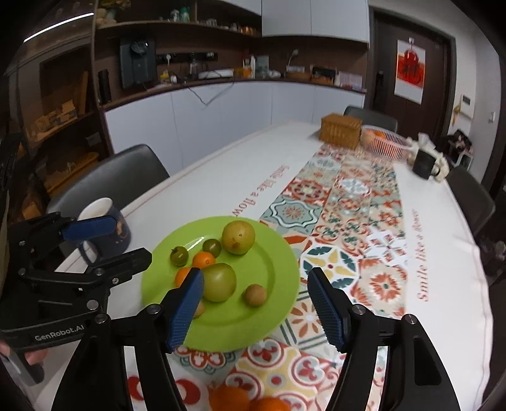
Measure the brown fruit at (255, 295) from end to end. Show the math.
Physical span ≈ 2.8 cm
Edge pixels: (245, 289), (265, 301)
Apparent span = √((265 − 245)² + (301 − 289)²) = 23 px
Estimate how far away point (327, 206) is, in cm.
39.0
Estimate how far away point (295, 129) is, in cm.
85.5
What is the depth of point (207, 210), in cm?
38.6
